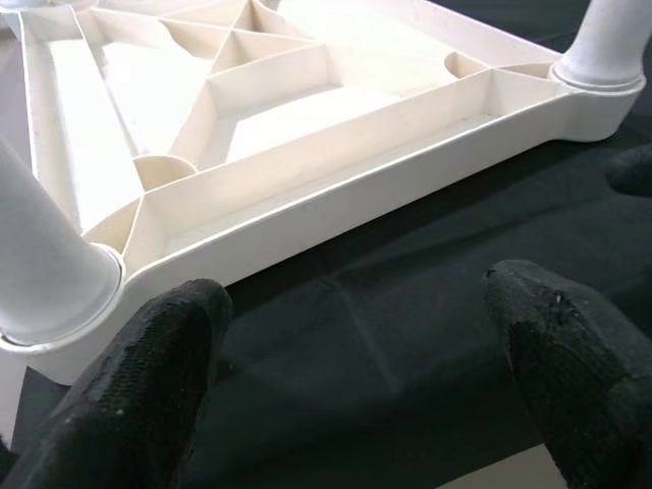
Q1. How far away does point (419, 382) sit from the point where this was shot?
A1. Roughly 146 mm

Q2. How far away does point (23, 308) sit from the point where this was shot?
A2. Roughly 122 mm

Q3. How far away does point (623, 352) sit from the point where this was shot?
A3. Roughly 62 mm

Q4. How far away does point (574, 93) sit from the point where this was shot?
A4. Roughly 209 mm

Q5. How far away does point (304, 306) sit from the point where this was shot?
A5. Roughly 167 mm

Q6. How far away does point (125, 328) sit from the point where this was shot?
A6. Roughly 71 mm

